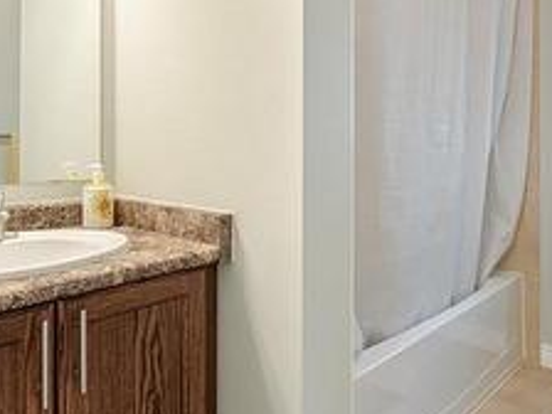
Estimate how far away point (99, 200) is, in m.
1.368
